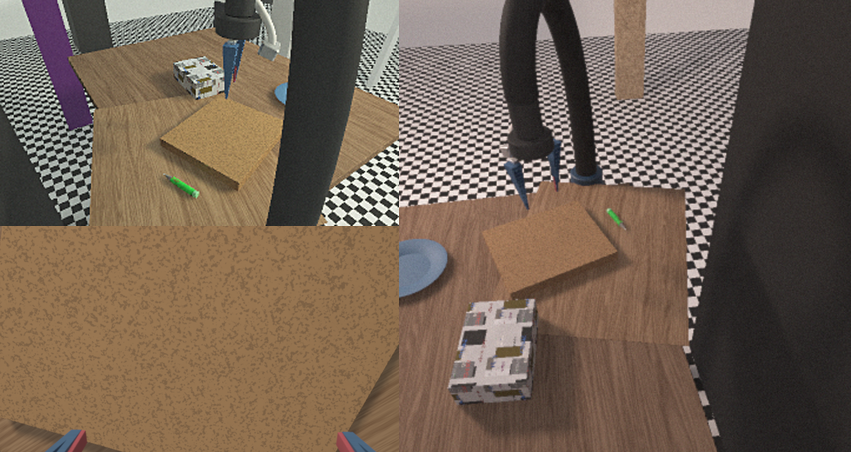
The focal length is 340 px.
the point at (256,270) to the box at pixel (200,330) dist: 4.9 cm
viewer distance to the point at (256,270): 19.7 cm
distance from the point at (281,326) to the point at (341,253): 5.3 cm
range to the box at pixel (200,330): 20.9 cm
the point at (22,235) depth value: 19.2 cm
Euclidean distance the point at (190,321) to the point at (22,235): 10.6 cm
